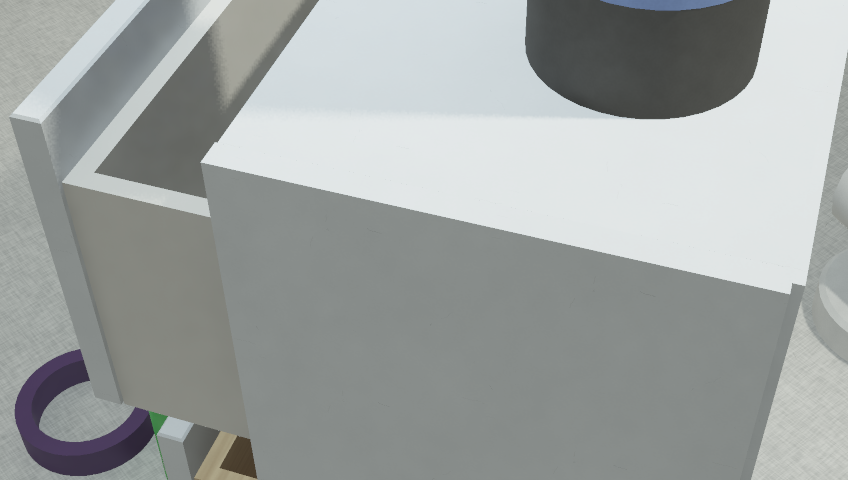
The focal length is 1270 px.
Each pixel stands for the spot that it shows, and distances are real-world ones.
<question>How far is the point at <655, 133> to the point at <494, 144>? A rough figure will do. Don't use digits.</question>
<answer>forty-nine millimetres</answer>
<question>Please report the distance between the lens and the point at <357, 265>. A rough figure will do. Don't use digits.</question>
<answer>three hundred eighty-eight millimetres</answer>
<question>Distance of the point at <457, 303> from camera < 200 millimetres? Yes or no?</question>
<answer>no</answer>
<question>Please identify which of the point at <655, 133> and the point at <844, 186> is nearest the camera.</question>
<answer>the point at <655, 133></answer>
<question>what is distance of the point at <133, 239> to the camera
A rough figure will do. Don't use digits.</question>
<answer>four hundred forty-four millimetres</answer>
